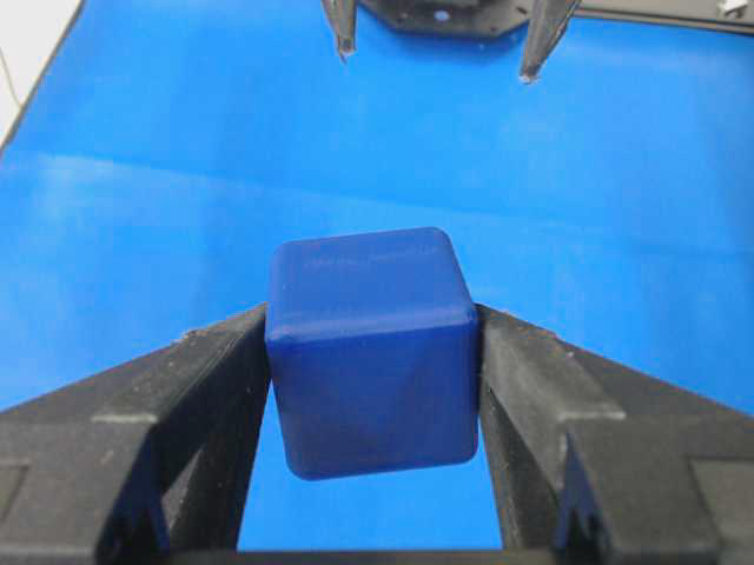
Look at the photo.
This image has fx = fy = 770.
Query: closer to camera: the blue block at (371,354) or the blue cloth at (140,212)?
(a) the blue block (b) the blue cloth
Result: (a)
